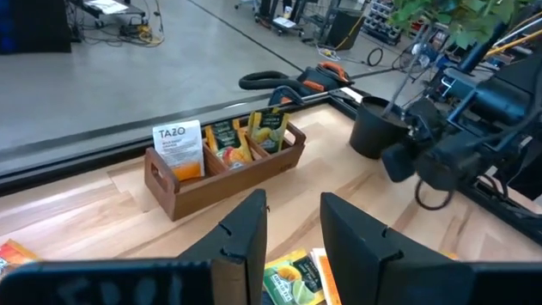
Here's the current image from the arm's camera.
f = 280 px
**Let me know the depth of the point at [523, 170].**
81.0 cm

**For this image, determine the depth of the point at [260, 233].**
7.9 cm

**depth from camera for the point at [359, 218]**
8.0 cm

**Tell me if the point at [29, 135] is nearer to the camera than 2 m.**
yep

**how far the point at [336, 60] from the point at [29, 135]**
354.4 cm

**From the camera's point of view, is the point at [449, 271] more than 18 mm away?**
yep

